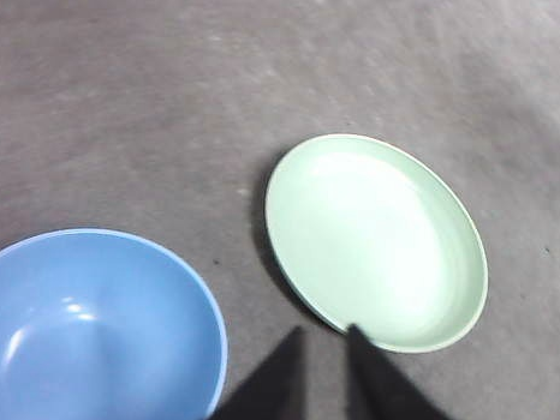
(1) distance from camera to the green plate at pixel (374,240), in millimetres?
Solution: 458 mm or so.
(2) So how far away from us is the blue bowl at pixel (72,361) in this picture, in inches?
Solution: 12.8 in.
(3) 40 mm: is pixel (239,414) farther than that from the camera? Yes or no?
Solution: Yes.
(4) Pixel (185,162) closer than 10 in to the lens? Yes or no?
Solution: No.
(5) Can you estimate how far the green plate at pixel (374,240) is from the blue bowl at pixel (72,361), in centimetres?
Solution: Best guess: 24.6 cm.
